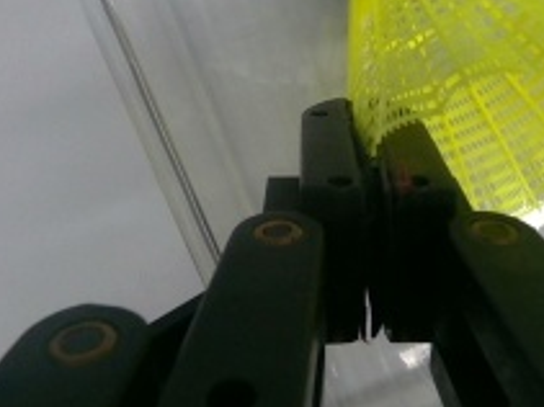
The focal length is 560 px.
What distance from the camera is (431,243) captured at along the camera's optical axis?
0.082 meters

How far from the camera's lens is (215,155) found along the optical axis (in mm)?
146

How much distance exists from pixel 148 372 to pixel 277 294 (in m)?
0.016

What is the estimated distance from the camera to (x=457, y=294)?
0.242ft

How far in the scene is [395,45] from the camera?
0.303 feet

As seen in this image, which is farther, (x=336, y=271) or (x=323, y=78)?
(x=323, y=78)

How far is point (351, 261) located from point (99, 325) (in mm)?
38

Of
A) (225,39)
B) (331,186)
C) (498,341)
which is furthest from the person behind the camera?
(225,39)

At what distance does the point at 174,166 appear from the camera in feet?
0.479

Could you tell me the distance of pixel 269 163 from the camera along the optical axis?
0.482 feet

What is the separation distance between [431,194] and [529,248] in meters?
0.016

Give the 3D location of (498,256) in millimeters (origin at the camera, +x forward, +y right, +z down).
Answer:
(71, 30, 7)

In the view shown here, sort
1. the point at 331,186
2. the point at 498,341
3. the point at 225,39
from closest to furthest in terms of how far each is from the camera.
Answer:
the point at 498,341, the point at 331,186, the point at 225,39

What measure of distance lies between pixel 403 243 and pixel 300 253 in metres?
0.018

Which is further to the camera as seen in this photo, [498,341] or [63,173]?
[63,173]

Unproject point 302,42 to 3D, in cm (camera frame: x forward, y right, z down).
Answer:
(14.1, 0.8, -4.1)

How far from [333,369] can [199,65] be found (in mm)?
90

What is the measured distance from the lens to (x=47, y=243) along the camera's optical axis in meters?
0.149

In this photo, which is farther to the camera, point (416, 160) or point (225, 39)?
point (225, 39)

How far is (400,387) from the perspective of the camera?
15.9 cm

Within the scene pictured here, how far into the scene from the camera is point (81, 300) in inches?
5.98

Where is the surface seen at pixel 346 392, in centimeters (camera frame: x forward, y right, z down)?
(15.9, 2.2, 5.3)
